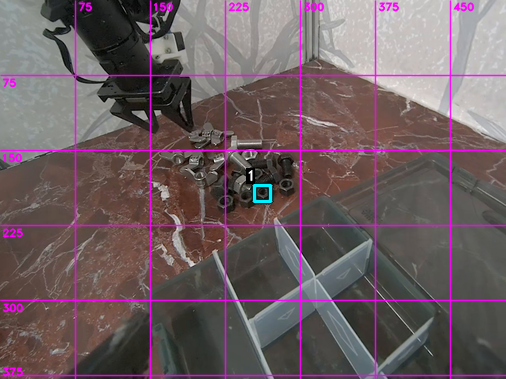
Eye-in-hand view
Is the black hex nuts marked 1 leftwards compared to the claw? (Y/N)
Y.

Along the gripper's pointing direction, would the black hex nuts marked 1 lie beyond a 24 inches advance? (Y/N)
N.

